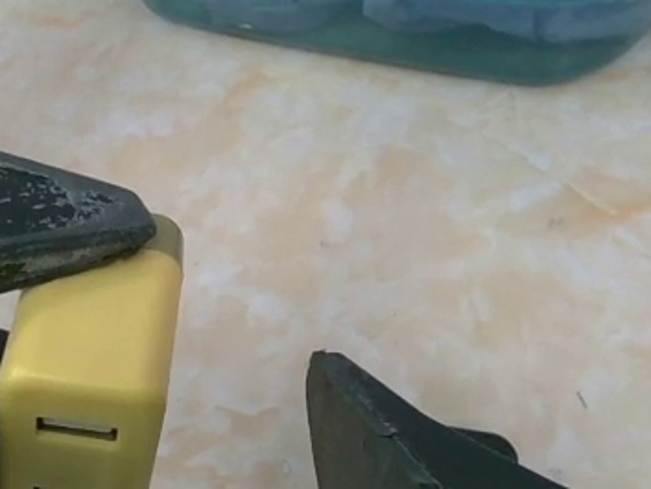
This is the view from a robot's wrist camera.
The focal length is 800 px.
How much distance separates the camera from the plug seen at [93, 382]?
4.4 inches
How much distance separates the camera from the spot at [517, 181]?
15.2 inches
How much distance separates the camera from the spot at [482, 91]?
16.6 inches
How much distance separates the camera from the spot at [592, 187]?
14.8 inches
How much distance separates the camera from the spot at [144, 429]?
4.6 inches
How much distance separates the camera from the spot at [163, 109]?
18.1 inches
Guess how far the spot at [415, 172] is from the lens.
15.7 inches
